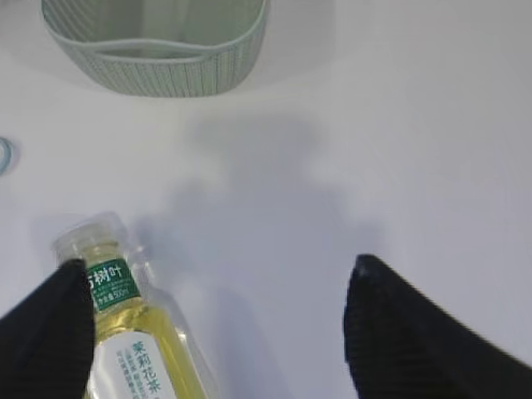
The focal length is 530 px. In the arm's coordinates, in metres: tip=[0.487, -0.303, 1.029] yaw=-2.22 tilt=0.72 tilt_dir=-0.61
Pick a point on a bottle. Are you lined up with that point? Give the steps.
Bottle: at (144, 394)
Going straight down, the gripper lands at: (222, 304)
Gap right in the image ~ -0.042 m
Gap up in the image ~ -0.048 m
Image right, in the arm's axes = (cos(yaw), sin(yaw)) = (cos(-2.22), sin(-2.22)) = (-0.605, -0.797)
Image up, in the arm's axes = (-sin(yaw), cos(yaw)) = (0.797, -0.605)
Move = gap right * image right + gap up * image up = -0.042 * (-0.605, -0.797) + (-0.048) * (0.797, -0.605) = (-0.013, 0.063) m
Target = tip + move = (0.487, -0.303) + (-0.013, 0.063) = (0.474, -0.240) m
Length of the move = sqrt((-0.013)**2 + 0.063**2) = 0.064 m
Lined up (within 0.02 m)? 0.064 >= 0.02, so no
